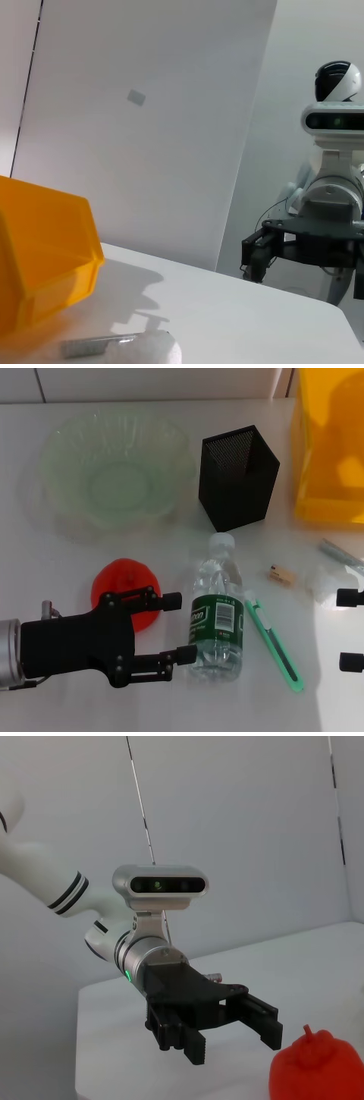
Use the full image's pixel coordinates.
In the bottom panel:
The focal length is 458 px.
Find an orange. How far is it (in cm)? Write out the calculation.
Pixel: (317, 1074)
Endpoints: (271, 1062), (362, 1062)
Apparent size = 362 − 271 = 91 px
Real size ≈ 7.9 cm
Distance from the camera = focal length × real size / apparent size = 458 × 7.9 / 91 = 39.8 cm
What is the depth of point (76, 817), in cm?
84.8
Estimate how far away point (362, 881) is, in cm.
94.2
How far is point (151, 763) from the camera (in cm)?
86.1
